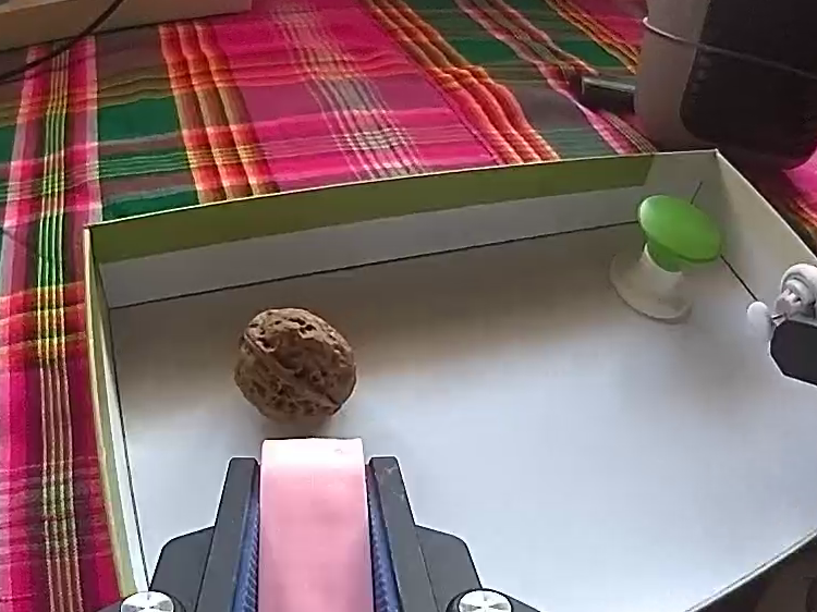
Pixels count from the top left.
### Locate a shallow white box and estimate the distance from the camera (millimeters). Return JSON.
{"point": [529, 430], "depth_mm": 186}

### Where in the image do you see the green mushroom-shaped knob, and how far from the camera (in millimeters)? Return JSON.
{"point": [677, 236], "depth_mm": 202}

